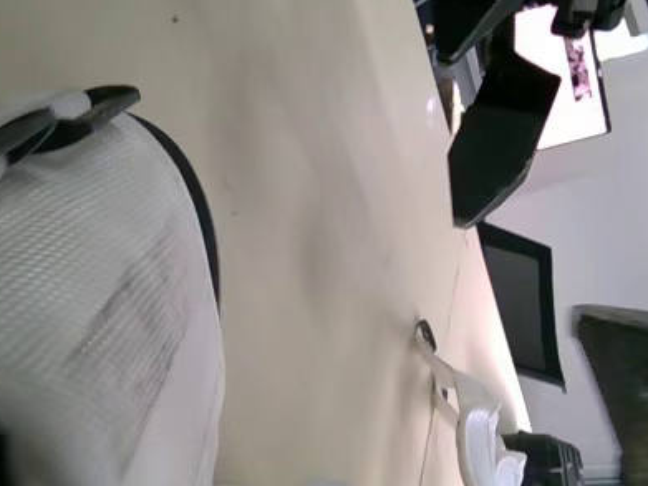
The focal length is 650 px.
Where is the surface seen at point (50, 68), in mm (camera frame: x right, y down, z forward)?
(-74, -47, 174)

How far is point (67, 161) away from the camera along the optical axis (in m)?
0.110

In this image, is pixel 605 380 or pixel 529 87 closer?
pixel 605 380

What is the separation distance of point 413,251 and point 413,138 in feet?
0.335

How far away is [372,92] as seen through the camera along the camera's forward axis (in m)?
0.443

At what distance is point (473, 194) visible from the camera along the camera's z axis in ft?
0.700

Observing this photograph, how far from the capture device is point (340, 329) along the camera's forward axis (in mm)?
324

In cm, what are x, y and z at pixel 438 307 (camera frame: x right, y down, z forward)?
(8.9, 5.1, 50.0)

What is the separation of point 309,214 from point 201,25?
9.9cm

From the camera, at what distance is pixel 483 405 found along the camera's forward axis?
1.358ft

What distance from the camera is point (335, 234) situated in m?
0.338

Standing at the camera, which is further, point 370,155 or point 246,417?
point 370,155

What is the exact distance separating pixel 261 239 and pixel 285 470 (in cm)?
9.4

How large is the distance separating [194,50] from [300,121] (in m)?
0.085

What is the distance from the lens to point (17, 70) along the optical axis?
0.163m

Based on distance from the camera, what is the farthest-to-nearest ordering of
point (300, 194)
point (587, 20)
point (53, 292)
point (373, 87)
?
point (373, 87), point (300, 194), point (587, 20), point (53, 292)

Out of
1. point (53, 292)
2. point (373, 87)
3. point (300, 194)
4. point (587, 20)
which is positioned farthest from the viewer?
point (373, 87)

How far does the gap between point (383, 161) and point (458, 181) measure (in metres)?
0.226

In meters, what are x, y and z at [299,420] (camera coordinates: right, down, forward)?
(-0.010, 0.075, 0.267)

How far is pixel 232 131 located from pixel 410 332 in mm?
223

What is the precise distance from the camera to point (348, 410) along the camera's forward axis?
1.037ft

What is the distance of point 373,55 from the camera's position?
46.0cm
